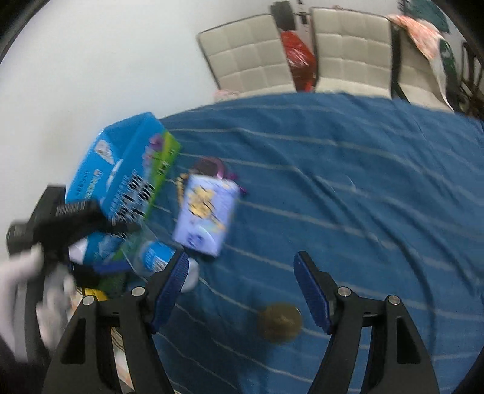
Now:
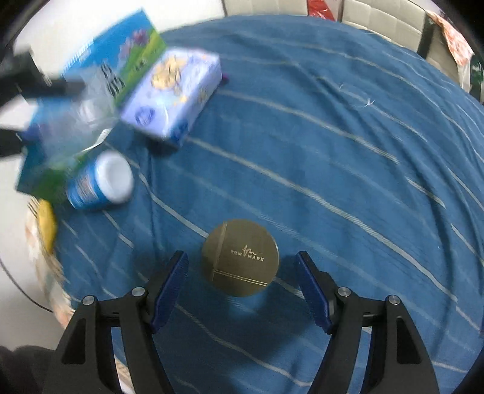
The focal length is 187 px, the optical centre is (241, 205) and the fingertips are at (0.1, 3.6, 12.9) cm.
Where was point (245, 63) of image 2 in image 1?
[255, 170]
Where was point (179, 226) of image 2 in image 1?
[237, 308]
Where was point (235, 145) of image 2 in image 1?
[263, 250]
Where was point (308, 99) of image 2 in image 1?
[308, 202]
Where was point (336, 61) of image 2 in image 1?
[326, 153]
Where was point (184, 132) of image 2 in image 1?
[225, 244]
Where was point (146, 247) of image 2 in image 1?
[216, 324]
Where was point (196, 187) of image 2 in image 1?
[243, 282]
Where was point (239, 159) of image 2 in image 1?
[269, 261]
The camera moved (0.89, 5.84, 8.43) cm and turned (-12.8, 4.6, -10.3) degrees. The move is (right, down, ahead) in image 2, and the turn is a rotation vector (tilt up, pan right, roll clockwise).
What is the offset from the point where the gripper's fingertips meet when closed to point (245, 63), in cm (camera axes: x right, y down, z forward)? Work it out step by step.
Same point in image 1: (255, 170)
Lens distortion: too large to triangulate
Estimated depth ≈ 17.5 cm
Right of the camera ≈ 0.5 cm
Down from the camera ≈ -16.9 cm
From the fingertips = (right, down, depth) - fingertips = (0.5, -16.9, 17.5) - (0.1, 3.6, 12.9) = (0.4, -20.5, 4.6) cm
Would closing now pinch that exact spot? no
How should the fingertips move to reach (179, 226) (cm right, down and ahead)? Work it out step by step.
Same point in image 1: (237, 308)
Lens distortion: significant, but it mostly cancels in the depth
Without the rotation = (237, 308) rotated by (12.8, -4.6, 10.3) degrees = (210, 256)
Disparity in x = 210 - 179 = 31 px
Pixels from centre = 210 - 241 = -31 px
Depth = (focal length * move right - pixels from centre * move ahead) / disparity = (187 * 0.89 - (-31) * 8.43) / 31 = (166.43 - (-261.33)) / 31 = 427.76 / 31 = 13.8 cm
Right of the camera ≈ -4.8 cm
Down from the camera ≈ 1.6 cm
From the fingertips = (right, down, depth) - fingertips = (-4.8, 1.6, 13.8) - (0.1, 3.6, 12.9) = (-4.9, -2.0, 0.9) cm
Would closing now pinch that exact spot? maybe
